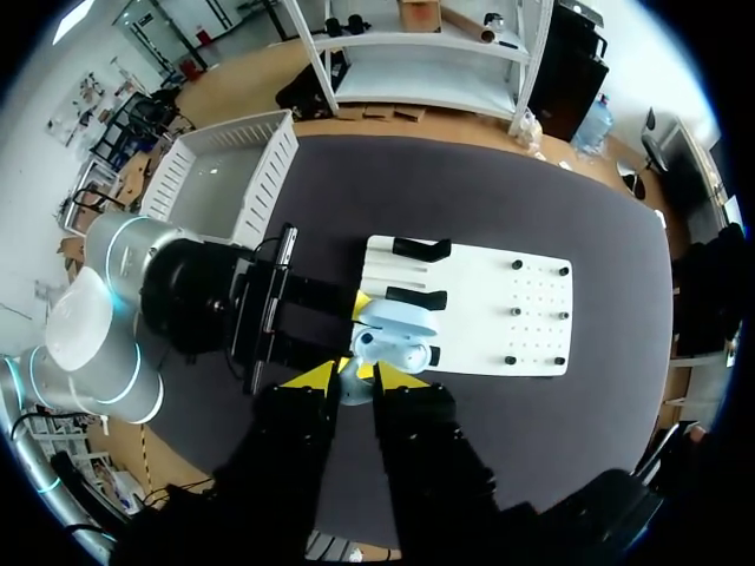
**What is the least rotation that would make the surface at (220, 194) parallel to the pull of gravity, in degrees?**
89

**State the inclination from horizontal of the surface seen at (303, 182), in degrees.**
0

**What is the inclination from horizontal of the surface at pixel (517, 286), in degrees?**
1

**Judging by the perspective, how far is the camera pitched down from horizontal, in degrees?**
76

